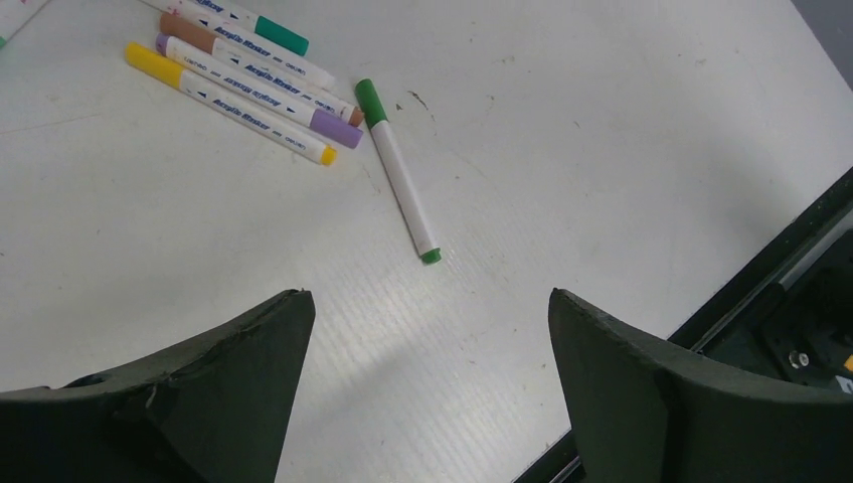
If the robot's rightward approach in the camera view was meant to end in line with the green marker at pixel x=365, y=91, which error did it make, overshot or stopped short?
overshot
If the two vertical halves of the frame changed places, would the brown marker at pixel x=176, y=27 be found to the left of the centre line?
no
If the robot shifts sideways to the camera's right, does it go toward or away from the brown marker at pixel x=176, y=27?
away from
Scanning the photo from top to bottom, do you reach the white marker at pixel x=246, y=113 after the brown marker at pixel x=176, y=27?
yes
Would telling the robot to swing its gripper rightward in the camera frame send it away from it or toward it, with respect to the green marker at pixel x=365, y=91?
away from it
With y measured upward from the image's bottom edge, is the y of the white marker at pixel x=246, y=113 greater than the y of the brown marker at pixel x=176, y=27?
no
